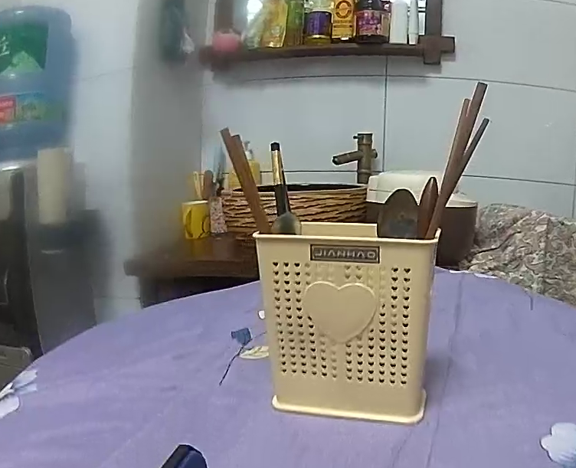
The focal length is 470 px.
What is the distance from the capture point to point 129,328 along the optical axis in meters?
0.61

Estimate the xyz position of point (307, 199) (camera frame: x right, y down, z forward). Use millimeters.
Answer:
(41, -74, 1015)

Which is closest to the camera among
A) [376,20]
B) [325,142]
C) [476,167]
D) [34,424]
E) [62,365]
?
[34,424]

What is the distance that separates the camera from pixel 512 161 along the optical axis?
1.27m

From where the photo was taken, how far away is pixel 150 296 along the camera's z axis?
1183 millimetres

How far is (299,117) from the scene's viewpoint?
4.659 feet

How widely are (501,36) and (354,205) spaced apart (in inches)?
28.66

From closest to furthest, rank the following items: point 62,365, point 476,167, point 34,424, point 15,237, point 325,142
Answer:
point 34,424
point 62,365
point 15,237
point 476,167
point 325,142

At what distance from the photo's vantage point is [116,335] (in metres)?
0.58

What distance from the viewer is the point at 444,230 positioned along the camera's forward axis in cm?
89.0

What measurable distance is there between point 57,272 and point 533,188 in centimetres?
132.9

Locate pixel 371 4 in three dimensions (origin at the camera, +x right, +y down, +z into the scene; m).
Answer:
(0.196, -0.652, 1.207)

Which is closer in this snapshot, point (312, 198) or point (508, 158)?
point (312, 198)

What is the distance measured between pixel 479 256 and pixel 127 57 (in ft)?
3.23

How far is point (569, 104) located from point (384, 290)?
3.999 ft

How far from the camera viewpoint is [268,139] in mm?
1455

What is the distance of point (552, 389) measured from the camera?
1.222 feet

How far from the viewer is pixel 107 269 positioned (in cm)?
120.6

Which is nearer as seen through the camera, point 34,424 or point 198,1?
point 34,424

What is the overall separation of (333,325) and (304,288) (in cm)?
3.7

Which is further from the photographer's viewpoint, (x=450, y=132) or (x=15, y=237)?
(x=450, y=132)

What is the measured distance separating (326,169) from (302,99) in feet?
0.76

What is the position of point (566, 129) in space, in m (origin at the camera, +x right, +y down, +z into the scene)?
(0.800, -0.346, 1.206)
